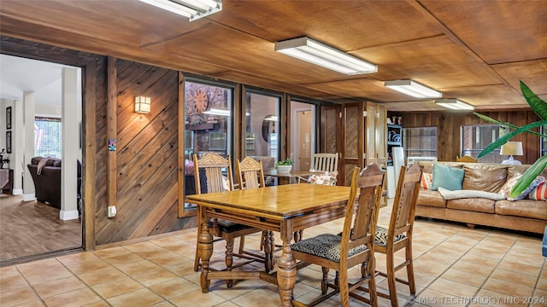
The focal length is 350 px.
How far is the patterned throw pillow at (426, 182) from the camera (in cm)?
605.9
